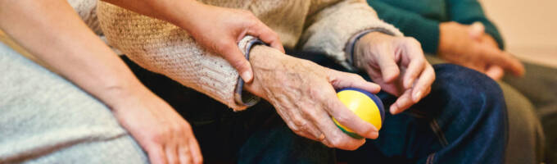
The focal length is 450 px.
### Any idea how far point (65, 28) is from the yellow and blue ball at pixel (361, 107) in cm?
Roughly 33.1 centimeters

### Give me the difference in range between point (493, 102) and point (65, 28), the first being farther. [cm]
Roughly 16.6 centimeters

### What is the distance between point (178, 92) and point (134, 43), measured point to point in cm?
Roughly 10.2 centimeters

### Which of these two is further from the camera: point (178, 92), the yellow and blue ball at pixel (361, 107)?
Point (178, 92)

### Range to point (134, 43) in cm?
Roughly 61.1 centimeters

